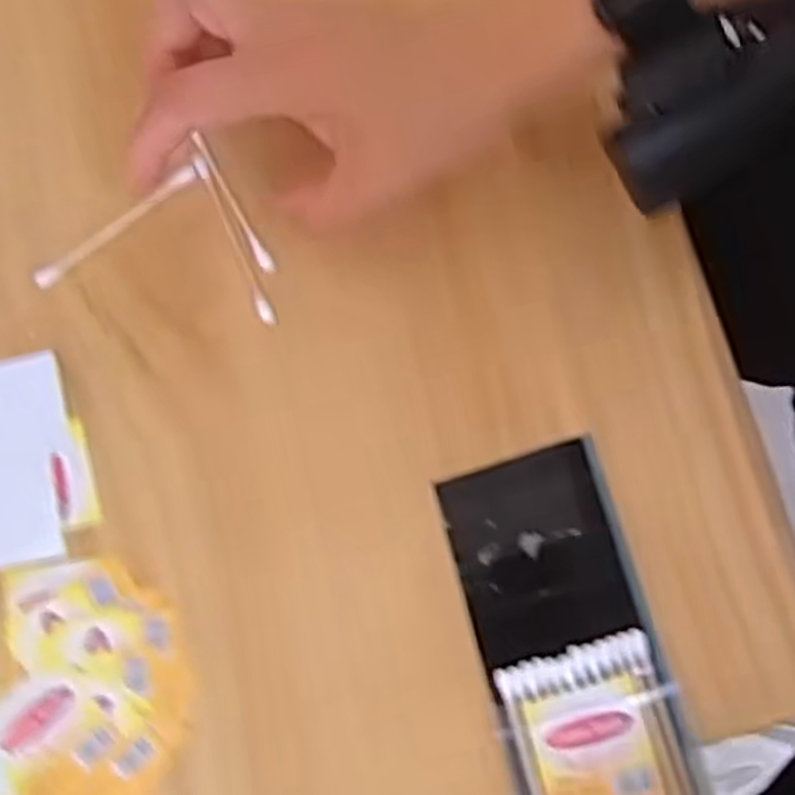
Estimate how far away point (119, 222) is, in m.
0.374
